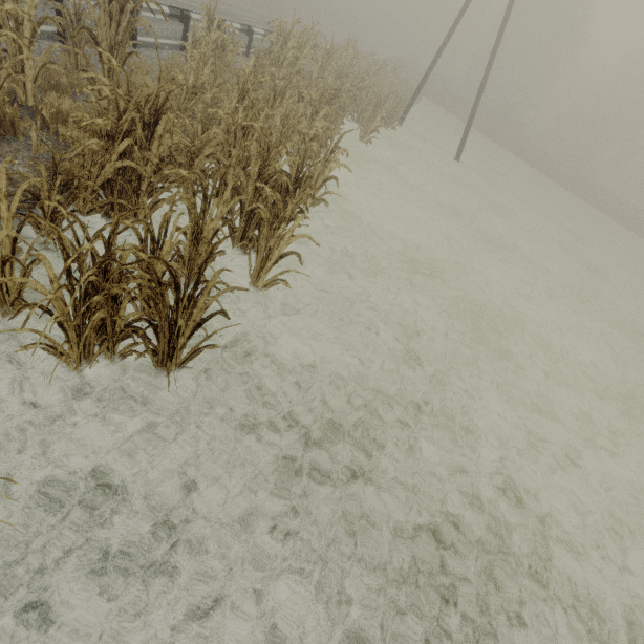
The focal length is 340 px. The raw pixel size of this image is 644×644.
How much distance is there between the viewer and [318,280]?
5.87 metres

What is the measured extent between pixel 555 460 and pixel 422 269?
4.59m

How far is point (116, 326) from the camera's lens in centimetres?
287

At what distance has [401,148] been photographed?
16.4 m

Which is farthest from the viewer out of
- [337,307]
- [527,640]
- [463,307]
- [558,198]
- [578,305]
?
[558,198]

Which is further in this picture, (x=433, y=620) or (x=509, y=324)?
(x=509, y=324)

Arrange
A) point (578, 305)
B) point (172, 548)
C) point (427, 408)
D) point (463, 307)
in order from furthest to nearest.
point (578, 305), point (463, 307), point (427, 408), point (172, 548)

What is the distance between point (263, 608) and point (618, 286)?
20038 mm

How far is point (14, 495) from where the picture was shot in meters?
2.41

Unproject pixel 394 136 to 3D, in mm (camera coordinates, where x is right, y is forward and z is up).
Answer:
(3887, 17846, 9866)

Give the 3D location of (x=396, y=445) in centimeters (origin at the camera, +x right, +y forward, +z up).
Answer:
(94, 423, -154)

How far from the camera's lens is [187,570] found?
2558 millimetres

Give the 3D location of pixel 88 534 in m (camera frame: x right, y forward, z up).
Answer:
(-1.70, 2.45, -1.55)

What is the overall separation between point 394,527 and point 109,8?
698cm

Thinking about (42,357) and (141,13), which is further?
(141,13)

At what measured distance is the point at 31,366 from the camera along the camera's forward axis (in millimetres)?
3008

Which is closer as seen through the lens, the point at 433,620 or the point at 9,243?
the point at 9,243

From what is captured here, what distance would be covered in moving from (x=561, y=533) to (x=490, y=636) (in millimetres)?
2003

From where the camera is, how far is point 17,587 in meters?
2.14

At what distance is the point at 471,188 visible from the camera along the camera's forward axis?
680 inches
